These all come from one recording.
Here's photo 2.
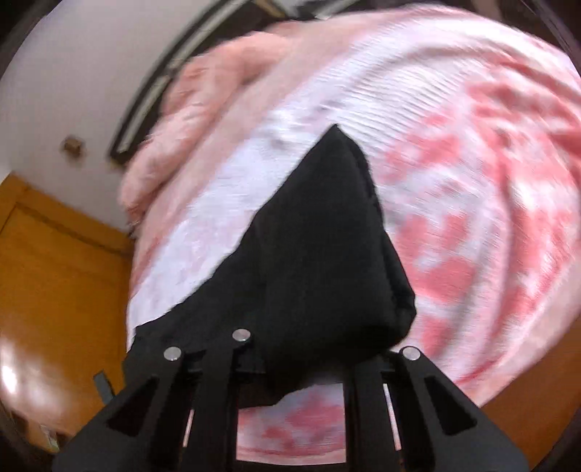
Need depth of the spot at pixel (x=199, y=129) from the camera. The spot at pixel (x=199, y=129) is at a depth of 81.6 cm.
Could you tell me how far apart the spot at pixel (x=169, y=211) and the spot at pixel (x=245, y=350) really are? The distance separating the spot at pixel (x=169, y=211) and the spot at pixel (x=245, y=350) is roughly 84.8 cm.
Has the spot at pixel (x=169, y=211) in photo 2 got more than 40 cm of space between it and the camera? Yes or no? yes
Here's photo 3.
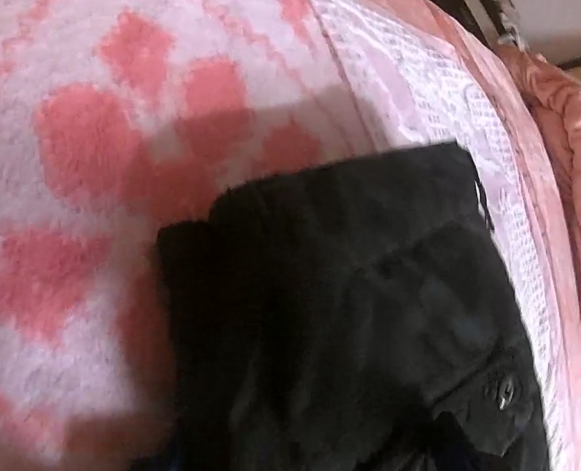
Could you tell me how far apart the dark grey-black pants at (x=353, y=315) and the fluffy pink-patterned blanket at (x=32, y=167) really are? The segment joining the dark grey-black pants at (x=353, y=315) and the fluffy pink-patterned blanket at (x=32, y=167) has a length of 9.5 cm.
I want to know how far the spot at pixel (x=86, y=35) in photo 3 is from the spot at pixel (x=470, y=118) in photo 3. The segment joining the spot at pixel (x=86, y=35) in photo 3 and the spot at pixel (x=470, y=118) in photo 3 has a length of 34.5 cm.
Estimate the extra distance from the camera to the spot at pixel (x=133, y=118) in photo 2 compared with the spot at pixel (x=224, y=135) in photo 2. Depth-wise, the spot at pixel (x=133, y=118) in photo 2 exceeds the spot at pixel (x=224, y=135) in photo 2 by 74.4 cm.
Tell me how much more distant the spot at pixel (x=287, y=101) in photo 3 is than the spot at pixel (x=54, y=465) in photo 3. Along the depth axis, the spot at pixel (x=287, y=101) in photo 3 lies beyond the spot at pixel (x=54, y=465) in photo 3 by 8.5 cm.
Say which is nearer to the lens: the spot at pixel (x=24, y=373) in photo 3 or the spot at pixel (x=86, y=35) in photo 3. For the spot at pixel (x=24, y=373) in photo 3 versus the spot at pixel (x=86, y=35) in photo 3, closer to the camera is the spot at pixel (x=24, y=373) in photo 3.
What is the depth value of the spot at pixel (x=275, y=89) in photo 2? In camera coordinates, the spot at pixel (x=275, y=89) in photo 2 has a depth of 52.9 cm.
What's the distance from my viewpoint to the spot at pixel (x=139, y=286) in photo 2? The camera is separated from the spot at pixel (x=139, y=286) in photo 2 by 76.9 cm.
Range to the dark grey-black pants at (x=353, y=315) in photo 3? The camera is separated from the dark grey-black pants at (x=353, y=315) in photo 3 by 11.1 cm.
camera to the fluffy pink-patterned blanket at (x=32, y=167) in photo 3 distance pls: The estimated depth of the fluffy pink-patterned blanket at (x=32, y=167) in photo 3 from the camera is 7.9 cm.
